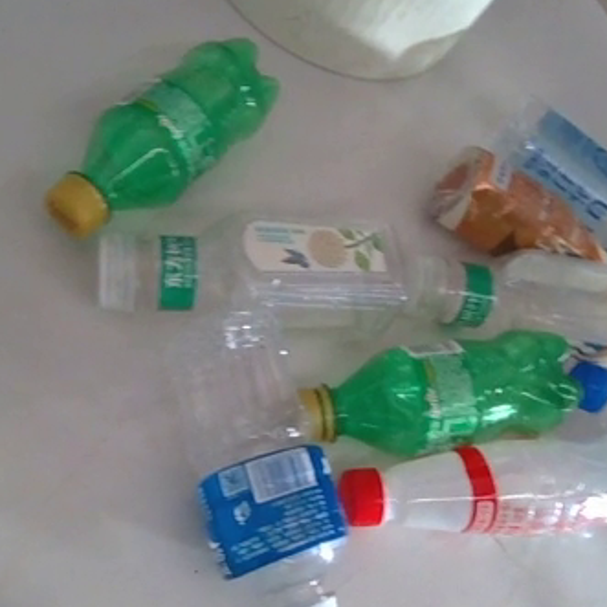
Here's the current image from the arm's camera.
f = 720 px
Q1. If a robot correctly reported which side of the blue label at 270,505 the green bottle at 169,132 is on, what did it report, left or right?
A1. Left

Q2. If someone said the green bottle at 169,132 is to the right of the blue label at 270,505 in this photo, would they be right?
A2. No

